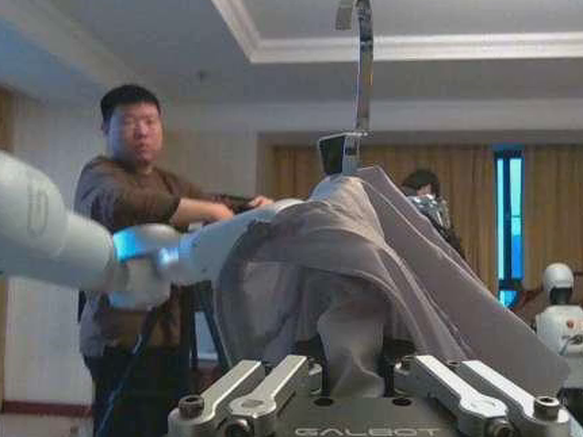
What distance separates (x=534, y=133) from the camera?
4.297 meters

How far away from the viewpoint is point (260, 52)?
145.24 inches

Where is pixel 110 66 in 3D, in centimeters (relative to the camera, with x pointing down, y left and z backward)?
(-103.8, 123.8, -372.7)

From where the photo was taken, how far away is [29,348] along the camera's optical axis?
3.962 m

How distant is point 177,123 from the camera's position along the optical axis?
4.665 meters

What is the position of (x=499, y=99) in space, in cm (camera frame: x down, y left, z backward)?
(-97.0, -170.0, -423.7)

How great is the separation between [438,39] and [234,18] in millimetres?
1339

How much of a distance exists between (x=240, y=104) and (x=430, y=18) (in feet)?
6.263

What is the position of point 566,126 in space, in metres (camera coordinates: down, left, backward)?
(-0.746, -2.226, -4.164)

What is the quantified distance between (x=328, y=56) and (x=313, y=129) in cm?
91.8

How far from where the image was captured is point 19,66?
3.397 meters

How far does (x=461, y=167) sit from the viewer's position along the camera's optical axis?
15.659 feet

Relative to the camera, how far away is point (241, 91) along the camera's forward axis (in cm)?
430.2

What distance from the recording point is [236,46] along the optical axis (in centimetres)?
347.7

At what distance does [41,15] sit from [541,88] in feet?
11.229

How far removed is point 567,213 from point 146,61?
372.3cm

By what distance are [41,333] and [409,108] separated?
334.9 centimetres

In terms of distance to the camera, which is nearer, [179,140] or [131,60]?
[131,60]

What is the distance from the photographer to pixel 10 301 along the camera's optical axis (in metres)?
4.038

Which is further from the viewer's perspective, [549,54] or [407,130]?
[407,130]
